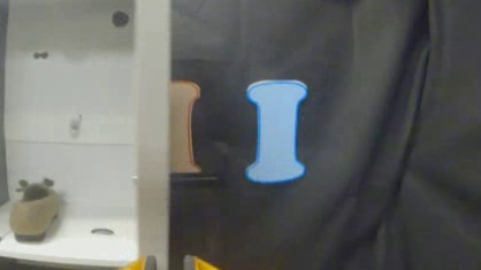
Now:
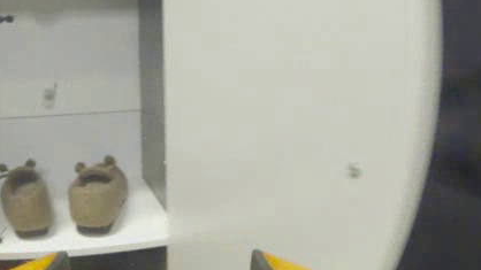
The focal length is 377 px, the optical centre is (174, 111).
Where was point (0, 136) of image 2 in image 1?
[30, 157]
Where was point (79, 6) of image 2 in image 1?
[105, 46]
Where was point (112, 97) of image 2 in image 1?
[132, 129]
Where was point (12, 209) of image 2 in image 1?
[14, 216]
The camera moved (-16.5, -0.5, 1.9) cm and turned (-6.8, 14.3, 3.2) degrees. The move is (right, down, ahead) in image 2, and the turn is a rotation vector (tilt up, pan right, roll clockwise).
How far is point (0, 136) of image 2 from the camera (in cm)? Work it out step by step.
In image 1: (30, 157)
Lens distortion: too large to triangulate
Depth by eye ~ 69.4 cm
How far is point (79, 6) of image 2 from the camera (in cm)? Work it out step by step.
In image 1: (105, 46)
Lens distortion: too large to triangulate
Depth by eye ~ 70.5 cm
